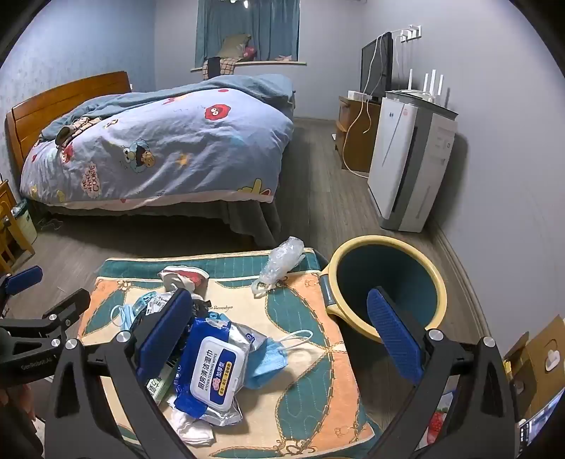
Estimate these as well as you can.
the spot at 286,92 vs the spot at 240,102 farther ... The spot at 286,92
the spot at 384,210 observed depth ... 35.3 in
the spot at 286,92 → the spot at 384,210 length ... 25.5 in
depth at the spot at 350,123 ... 47.9 in
est. distance the spot at 332,304 to the spot at 240,102 ... 23.0 in
